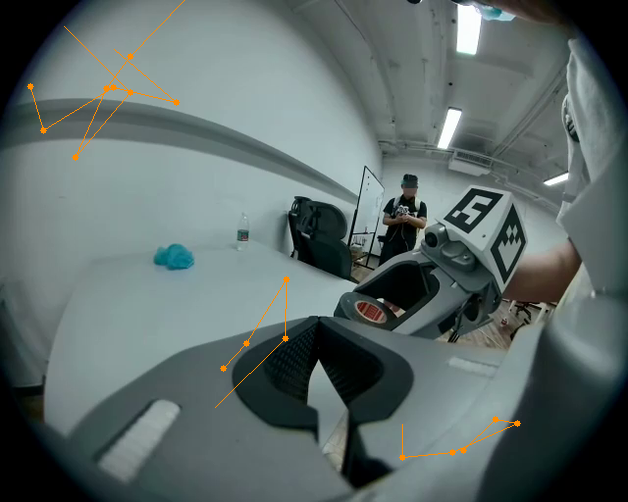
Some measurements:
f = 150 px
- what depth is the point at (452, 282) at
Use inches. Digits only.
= 4.0
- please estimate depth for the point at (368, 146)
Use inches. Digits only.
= 100.9
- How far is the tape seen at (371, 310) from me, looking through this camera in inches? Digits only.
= 6.1
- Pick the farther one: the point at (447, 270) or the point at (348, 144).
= point at (348, 144)
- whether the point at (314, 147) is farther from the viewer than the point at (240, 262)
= yes
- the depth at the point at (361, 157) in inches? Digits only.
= 94.1
